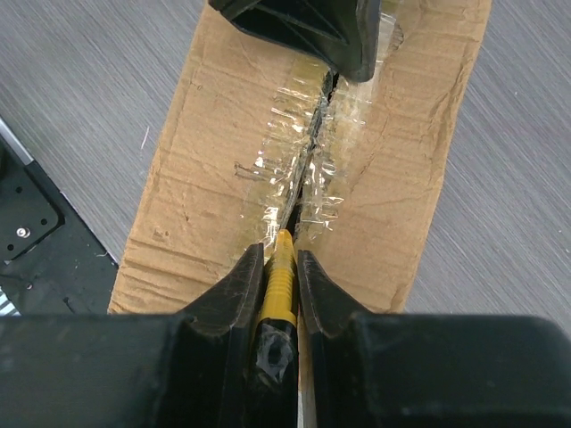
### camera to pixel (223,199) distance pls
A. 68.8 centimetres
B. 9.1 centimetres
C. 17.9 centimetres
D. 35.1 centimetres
C.

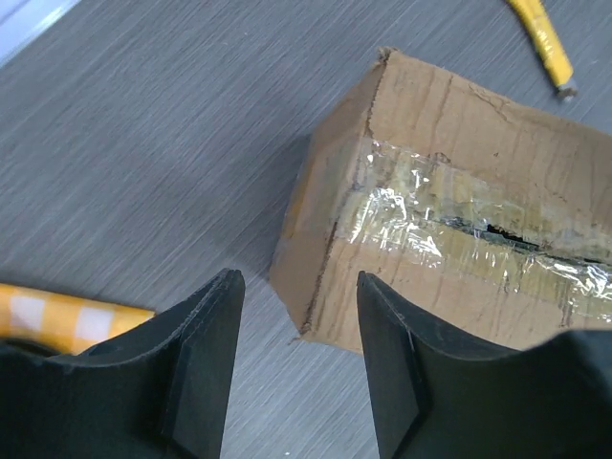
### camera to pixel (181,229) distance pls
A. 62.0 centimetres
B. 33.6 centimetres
B.

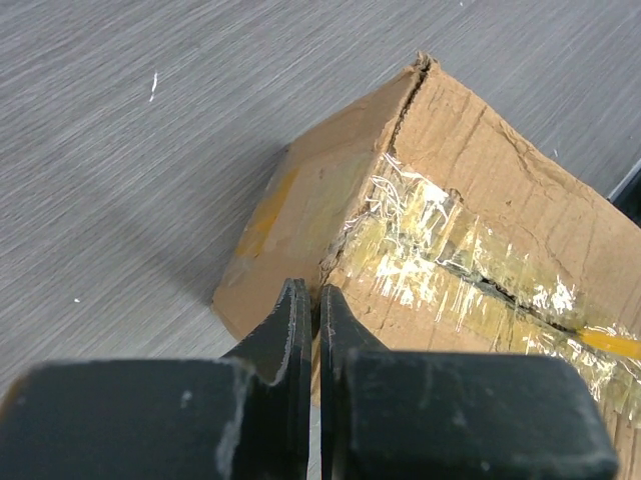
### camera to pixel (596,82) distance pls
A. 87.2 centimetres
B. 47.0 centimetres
B.

